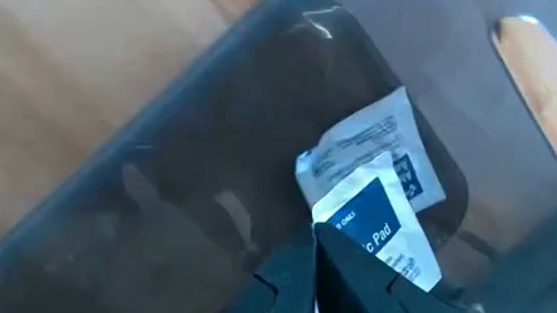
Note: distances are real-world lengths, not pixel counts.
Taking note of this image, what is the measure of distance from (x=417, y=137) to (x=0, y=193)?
152 millimetres

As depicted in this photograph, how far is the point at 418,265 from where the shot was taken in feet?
0.501

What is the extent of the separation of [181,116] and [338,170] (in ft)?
0.194

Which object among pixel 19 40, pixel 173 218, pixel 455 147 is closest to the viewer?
pixel 19 40

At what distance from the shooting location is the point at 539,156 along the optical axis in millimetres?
191

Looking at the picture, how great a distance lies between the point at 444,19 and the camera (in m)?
0.163

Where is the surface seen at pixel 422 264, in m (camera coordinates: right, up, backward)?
(0.054, -0.040, -0.154)

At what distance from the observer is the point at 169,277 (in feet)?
0.516

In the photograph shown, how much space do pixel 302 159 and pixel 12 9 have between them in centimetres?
10.4

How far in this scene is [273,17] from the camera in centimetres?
14.6

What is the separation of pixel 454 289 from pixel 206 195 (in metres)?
0.124

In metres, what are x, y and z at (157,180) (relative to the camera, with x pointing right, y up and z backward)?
(-0.043, -0.009, -0.147)

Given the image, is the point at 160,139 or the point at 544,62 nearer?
the point at 160,139

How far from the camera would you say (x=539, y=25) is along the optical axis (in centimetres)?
17.4

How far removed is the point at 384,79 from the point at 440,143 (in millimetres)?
38

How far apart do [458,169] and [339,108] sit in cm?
6.2

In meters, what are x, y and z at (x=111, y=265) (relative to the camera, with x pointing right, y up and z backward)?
(-0.061, -0.040, -0.150)

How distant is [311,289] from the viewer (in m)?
0.070

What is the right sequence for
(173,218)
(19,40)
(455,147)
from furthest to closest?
(455,147)
(173,218)
(19,40)

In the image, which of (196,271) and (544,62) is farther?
(544,62)

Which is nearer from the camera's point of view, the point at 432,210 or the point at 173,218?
the point at 173,218

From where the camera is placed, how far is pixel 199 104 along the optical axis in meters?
0.145

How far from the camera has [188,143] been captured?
0.147 m
